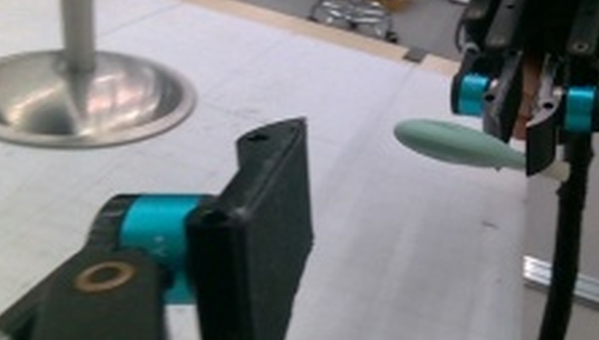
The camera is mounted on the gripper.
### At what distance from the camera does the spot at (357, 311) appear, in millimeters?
285 mm

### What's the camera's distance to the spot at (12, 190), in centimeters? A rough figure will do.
34 cm

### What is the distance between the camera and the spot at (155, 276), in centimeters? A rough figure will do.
7 cm

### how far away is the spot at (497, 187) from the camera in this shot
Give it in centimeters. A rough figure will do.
40 cm

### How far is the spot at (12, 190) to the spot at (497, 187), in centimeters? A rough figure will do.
29 cm

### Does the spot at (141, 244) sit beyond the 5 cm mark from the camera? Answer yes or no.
yes

